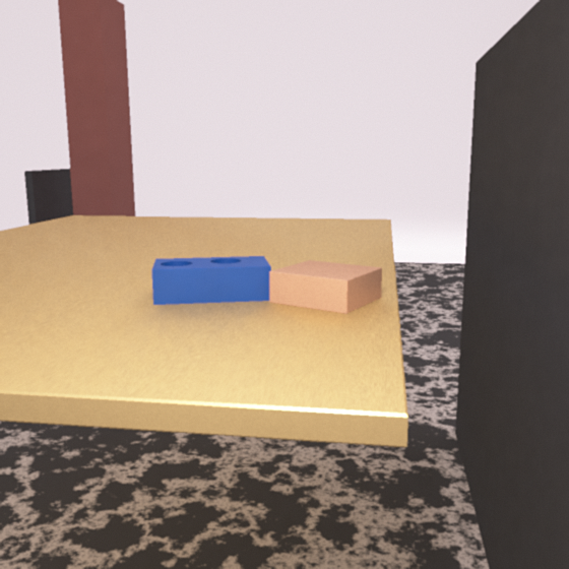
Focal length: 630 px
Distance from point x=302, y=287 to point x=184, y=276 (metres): 0.168
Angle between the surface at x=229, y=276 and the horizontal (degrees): 90
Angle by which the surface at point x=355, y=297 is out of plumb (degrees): 0
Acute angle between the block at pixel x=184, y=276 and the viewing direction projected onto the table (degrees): 82
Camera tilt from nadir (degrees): 78
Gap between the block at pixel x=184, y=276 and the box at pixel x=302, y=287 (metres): 0.005
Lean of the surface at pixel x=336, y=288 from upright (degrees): 0
